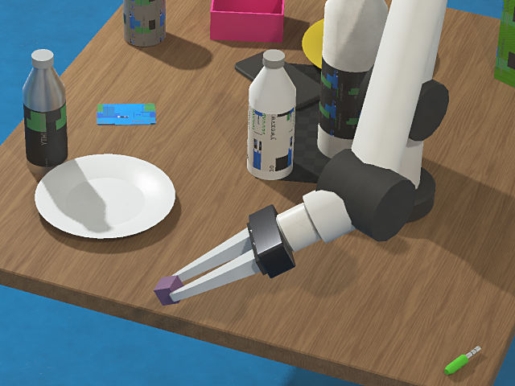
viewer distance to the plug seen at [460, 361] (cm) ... 249
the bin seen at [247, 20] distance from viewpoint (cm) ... 307
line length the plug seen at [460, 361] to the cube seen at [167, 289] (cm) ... 38
